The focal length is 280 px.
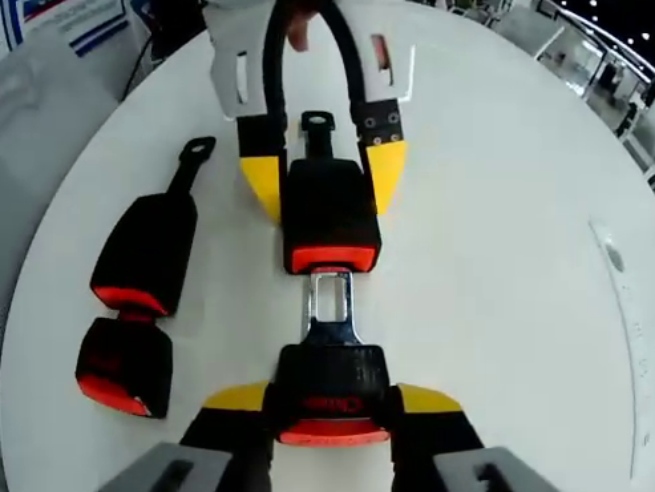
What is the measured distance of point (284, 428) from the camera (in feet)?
0.313

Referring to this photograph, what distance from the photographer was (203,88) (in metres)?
0.282

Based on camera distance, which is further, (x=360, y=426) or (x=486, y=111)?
(x=486, y=111)

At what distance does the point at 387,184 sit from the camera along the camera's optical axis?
0.156m

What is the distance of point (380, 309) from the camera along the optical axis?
151mm

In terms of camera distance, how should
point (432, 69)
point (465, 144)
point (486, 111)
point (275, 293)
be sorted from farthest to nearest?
point (432, 69) → point (486, 111) → point (465, 144) → point (275, 293)

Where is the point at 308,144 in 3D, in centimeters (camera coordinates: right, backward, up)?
(-1.4, -20.5, 7.8)

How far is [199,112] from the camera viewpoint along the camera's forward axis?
0.818 ft

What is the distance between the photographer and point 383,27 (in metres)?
0.104

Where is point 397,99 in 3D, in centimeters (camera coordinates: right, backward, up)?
(3.6, -12.8, 7.6)

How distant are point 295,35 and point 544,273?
0.821 ft

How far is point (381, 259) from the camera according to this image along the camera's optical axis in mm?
168

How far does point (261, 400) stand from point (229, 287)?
8.0cm

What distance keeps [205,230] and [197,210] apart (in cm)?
2.0

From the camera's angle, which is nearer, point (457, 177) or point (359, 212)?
point (359, 212)

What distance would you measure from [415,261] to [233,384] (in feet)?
0.416

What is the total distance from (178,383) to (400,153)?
0.171 metres

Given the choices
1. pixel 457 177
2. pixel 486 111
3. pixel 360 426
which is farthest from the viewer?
pixel 486 111

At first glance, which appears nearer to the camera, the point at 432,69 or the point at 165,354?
the point at 165,354

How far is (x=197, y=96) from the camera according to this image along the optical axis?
0.270 metres

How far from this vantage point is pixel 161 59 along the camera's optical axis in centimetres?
118.4

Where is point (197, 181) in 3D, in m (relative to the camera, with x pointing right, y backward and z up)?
(-0.098, -0.194, 0.050)

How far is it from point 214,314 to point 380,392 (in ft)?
0.313
